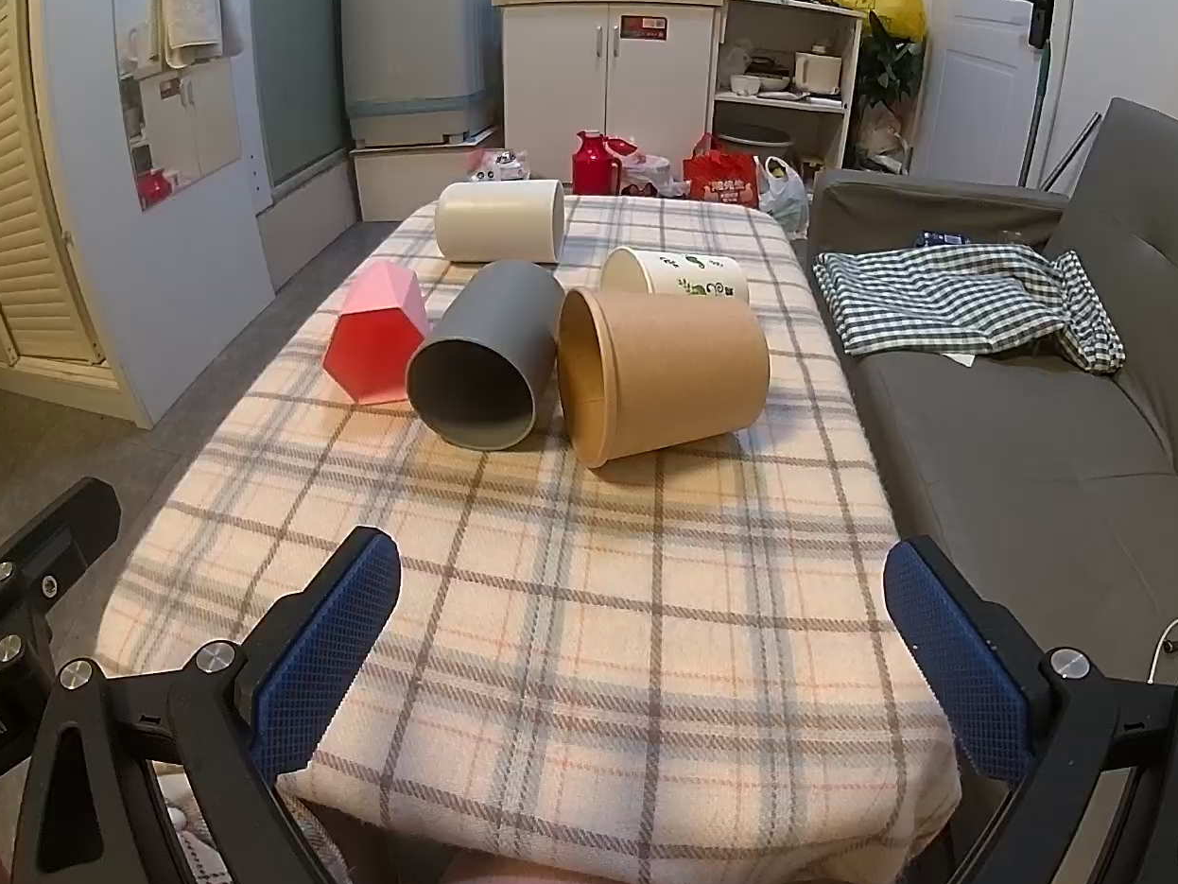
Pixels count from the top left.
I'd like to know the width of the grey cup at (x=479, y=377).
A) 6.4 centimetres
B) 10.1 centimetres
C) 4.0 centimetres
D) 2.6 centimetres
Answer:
A
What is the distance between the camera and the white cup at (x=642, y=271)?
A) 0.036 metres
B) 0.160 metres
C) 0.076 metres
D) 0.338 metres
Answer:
D
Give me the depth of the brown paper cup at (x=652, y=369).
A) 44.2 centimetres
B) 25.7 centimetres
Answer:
B
